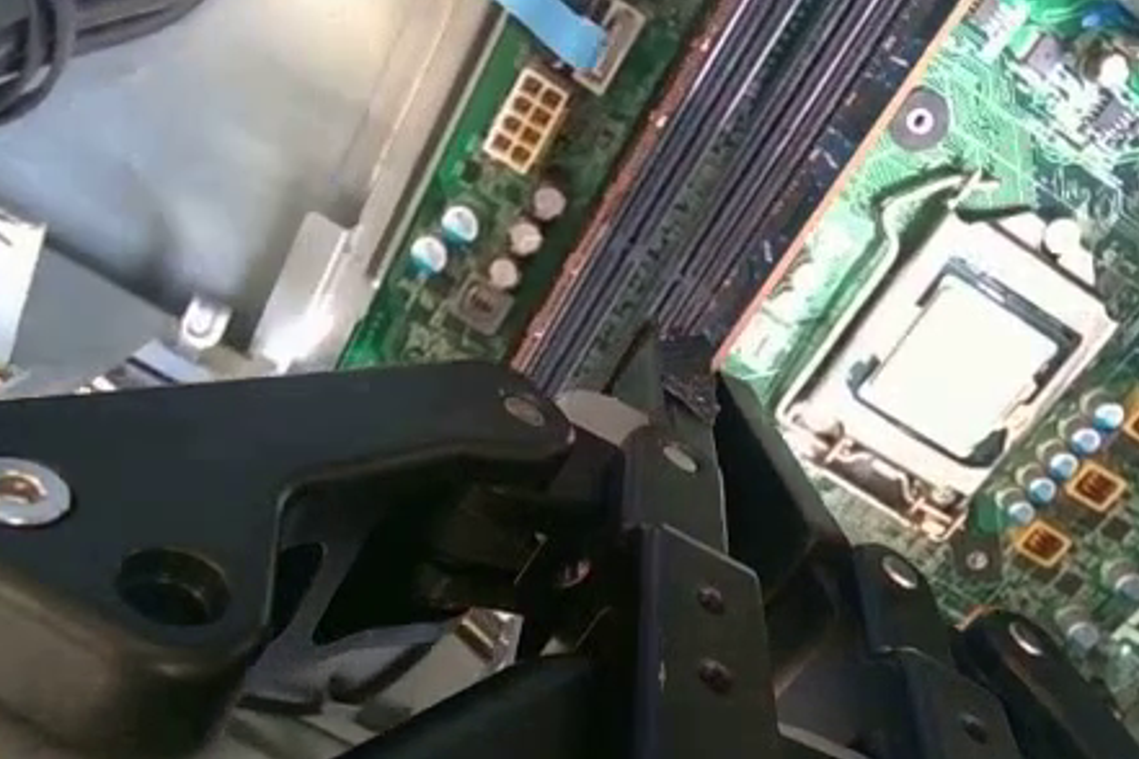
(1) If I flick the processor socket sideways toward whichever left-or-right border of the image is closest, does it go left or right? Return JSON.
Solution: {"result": "right"}
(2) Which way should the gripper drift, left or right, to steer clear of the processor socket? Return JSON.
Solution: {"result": "left"}
